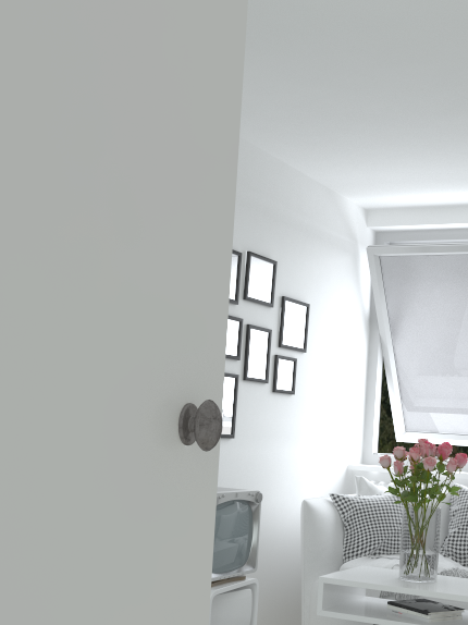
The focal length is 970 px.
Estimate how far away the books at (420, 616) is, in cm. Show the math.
Edges: (389, 611), (461, 618)
Real span ≈ 30.1 cm
Apparent span = √((461 − 389)² + (618 − 611)²) = 72 px
Depth = focal length × real span / apparent span = 970 × 30.1 / 72 = 405.5 cm
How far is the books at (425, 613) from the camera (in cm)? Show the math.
Edges: (388, 606), (462, 615)
Real span ≈ 31.2 cm
Apparent span = √((462 − 388)² + (615 − 606)²) = 75 px
Depth = focal length × real span / apparent span = 970 × 31.2 / 75 = 403.5 cm
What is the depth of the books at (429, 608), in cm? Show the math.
Edges: (395, 599), (458, 613)
Real span ≈ 27.1 cm
Apparent span = √((458 − 395)² + (613 − 599)²) = 65 px
Depth = focal length × real span / apparent span = 970 × 27.1 / 65 = 404.4 cm
